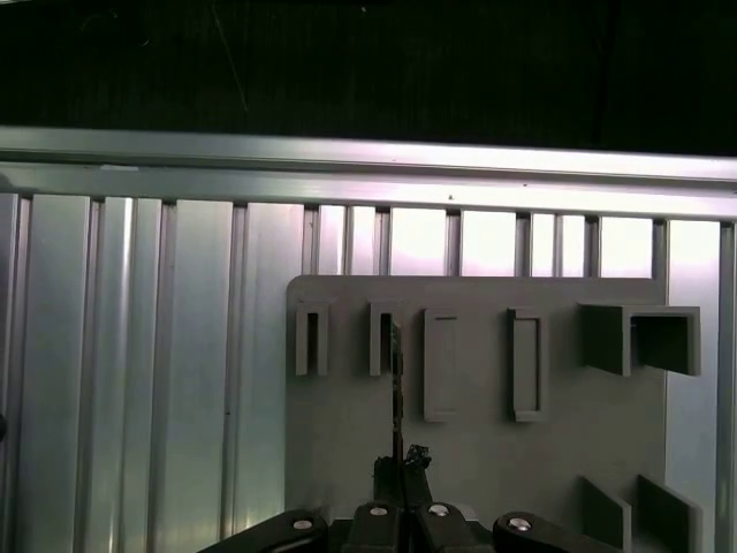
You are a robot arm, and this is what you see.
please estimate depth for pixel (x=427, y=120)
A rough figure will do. 106 cm
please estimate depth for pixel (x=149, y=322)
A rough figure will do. 25 cm
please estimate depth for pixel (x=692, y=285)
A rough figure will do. 26 cm
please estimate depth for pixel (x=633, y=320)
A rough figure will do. 25 cm
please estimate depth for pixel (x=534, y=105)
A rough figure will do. 107 cm
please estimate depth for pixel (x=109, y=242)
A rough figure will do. 25 cm
